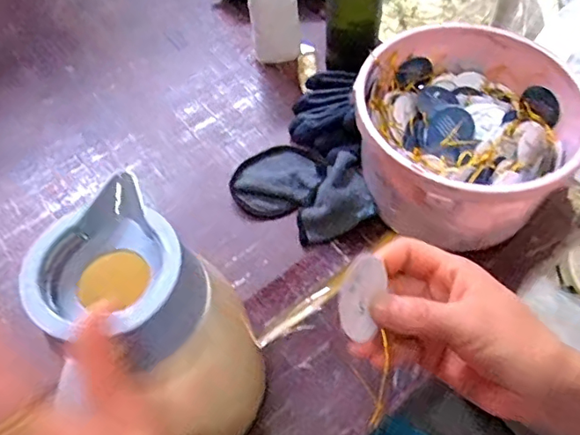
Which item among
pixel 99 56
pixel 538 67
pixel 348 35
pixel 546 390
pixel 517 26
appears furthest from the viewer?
pixel 517 26

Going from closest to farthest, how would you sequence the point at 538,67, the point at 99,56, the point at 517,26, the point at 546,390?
the point at 546,390
the point at 538,67
the point at 99,56
the point at 517,26

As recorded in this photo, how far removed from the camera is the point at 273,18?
2.245 feet

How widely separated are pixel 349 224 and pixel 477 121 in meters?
0.177

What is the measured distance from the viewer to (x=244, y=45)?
0.764m

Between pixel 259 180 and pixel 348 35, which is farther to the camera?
pixel 348 35

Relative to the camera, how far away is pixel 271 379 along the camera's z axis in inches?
19.12

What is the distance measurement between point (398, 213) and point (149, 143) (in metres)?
0.330

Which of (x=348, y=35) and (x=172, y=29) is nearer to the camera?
(x=348, y=35)

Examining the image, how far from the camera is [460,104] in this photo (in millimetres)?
573

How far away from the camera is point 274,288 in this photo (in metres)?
0.539

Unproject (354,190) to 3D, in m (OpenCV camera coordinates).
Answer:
(0.068, -0.028, 0.551)

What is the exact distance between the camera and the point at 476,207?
18.23 inches

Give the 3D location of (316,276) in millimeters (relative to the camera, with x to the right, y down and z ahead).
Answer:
(28, 62, 545)

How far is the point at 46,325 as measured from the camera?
278 mm

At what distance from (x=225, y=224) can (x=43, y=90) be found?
34.1 cm

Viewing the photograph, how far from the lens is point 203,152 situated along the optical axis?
2.145 ft

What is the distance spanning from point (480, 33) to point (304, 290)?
1.088 ft

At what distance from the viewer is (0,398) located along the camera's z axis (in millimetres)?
178

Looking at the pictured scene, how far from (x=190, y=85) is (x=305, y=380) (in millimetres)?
428

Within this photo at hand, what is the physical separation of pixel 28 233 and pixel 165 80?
0.273 metres

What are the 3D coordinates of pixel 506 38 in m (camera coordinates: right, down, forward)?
(0.230, -0.190, 0.546)
